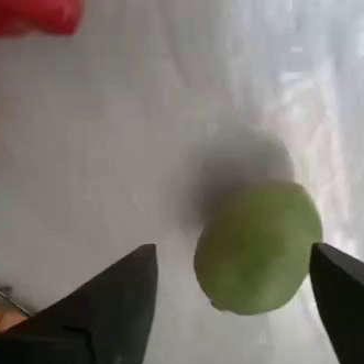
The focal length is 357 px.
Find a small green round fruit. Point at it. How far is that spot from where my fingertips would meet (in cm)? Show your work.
Where the fingertips would meet: at (232, 260), depth ~ 10.9 cm
Small green round fruit: at (258, 247), depth ~ 12.8 cm
Forward = object depth - fingertip depth = 12.8 - 10.9 = 1.9 cm
Right of the fingertips ~ 1.1 cm
Down from the fingertips ~ -0.2 cm
Total distance = sqrt(forward**2 + right**2 + down**2) = sqrt(1.9**2 + 1.1**2 + (-0.2)**2) = 2.2 cm
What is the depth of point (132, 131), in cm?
14.4
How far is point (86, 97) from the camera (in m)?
0.134
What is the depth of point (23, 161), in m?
0.149
